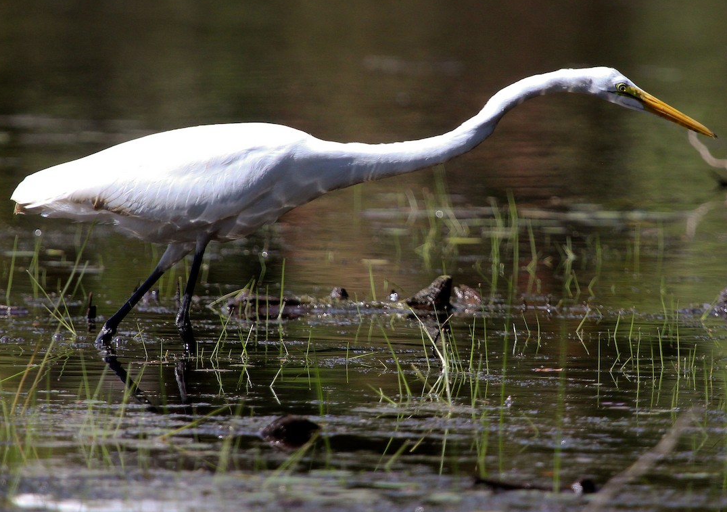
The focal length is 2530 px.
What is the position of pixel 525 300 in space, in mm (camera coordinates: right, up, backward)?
(1023, -282, -15999)

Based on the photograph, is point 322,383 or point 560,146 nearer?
point 322,383

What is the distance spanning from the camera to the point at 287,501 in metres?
8.10

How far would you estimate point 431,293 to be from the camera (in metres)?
15.1

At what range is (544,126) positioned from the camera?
1359 inches

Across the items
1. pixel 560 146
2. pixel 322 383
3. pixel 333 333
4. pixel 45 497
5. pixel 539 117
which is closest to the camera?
pixel 45 497

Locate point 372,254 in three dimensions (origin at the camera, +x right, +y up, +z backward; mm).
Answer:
(72, 10, -19141)

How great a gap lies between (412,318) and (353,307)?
1.49 feet

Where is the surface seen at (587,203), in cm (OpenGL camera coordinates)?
(206, 48, -2322)

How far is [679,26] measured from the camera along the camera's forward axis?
57245 mm

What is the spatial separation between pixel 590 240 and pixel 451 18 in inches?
1693

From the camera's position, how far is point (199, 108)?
32.7 m

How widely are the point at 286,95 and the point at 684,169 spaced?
33.1ft

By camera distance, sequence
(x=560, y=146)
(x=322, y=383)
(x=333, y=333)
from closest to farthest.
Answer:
(x=322, y=383) → (x=333, y=333) → (x=560, y=146)

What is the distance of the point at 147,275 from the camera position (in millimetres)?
17158

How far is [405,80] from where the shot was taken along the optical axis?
42094mm

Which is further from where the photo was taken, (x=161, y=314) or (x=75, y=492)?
(x=161, y=314)

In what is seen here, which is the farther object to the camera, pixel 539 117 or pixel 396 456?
pixel 539 117

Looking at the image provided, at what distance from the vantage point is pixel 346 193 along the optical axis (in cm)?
2544

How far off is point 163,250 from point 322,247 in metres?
1.30

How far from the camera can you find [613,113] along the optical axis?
123ft

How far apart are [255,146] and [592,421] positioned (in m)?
3.18

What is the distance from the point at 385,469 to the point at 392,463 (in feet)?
0.57
